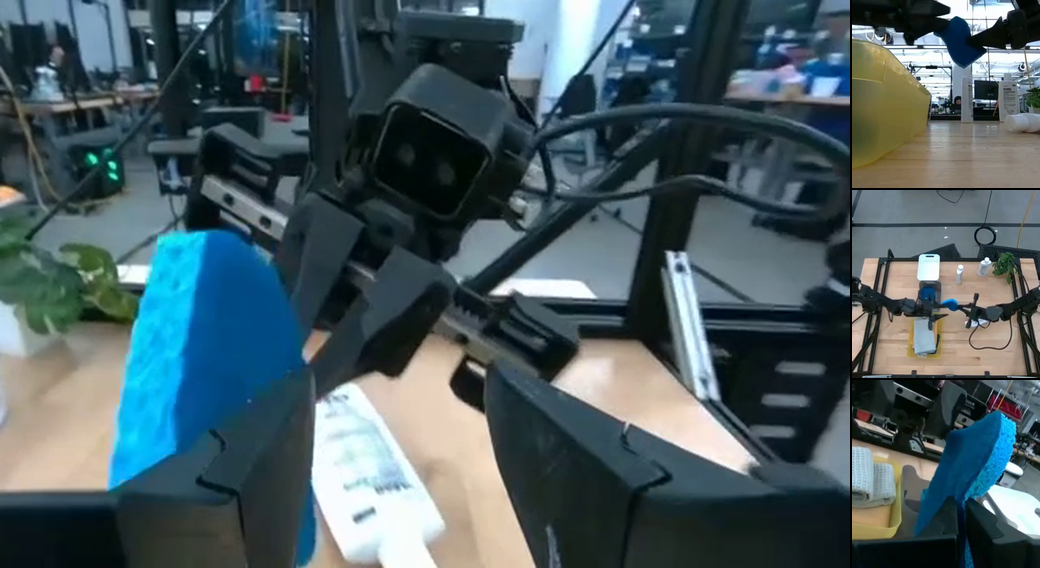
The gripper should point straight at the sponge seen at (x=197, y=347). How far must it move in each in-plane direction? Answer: 4.2 cm to the left / 0.8 cm up
